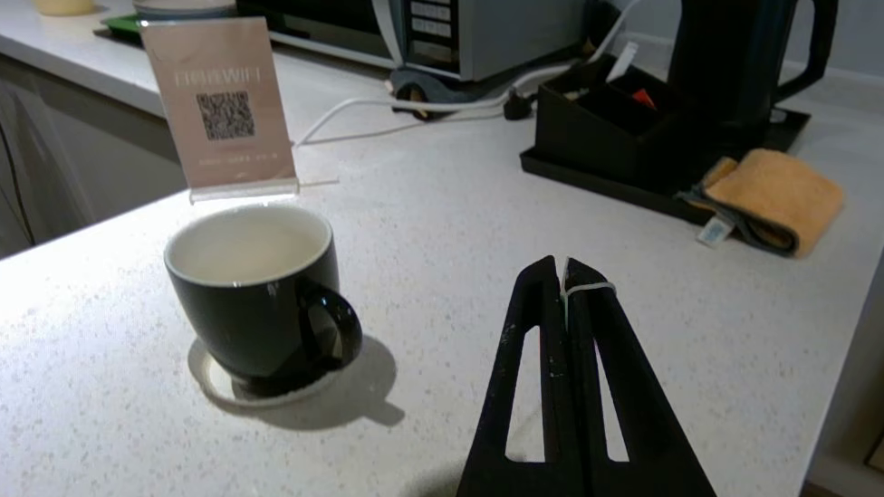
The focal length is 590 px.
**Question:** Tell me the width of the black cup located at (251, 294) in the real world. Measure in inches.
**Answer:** 3.3 inches

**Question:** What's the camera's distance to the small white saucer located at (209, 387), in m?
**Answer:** 0.372 metres

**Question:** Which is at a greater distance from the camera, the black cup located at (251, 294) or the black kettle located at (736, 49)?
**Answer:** The black kettle

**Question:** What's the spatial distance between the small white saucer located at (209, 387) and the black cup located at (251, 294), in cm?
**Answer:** 10.1 centimetres

